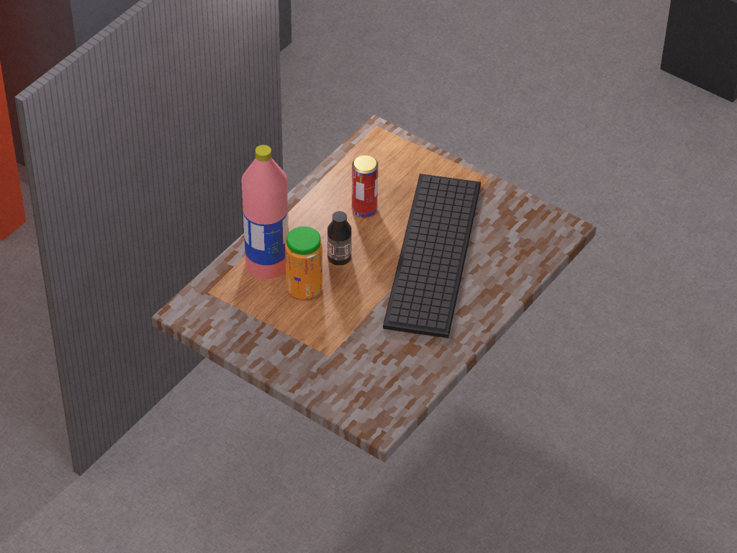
1. How far does the jar located at (304, 263) lie from the point of view of this shot?
Roughly 386 cm
2. In this picture, how far from the camera is the can located at (364, 186)?
Roughly 403 cm
3. please estimate depth for the spot at (489, 160)
Roughly 525 cm
4. So how far is the can located at (364, 186) from the spot at (429, 286)?
Roughly 25 cm
5. Depth estimate for the bottle located at (265, 215), please.
Roughly 385 cm
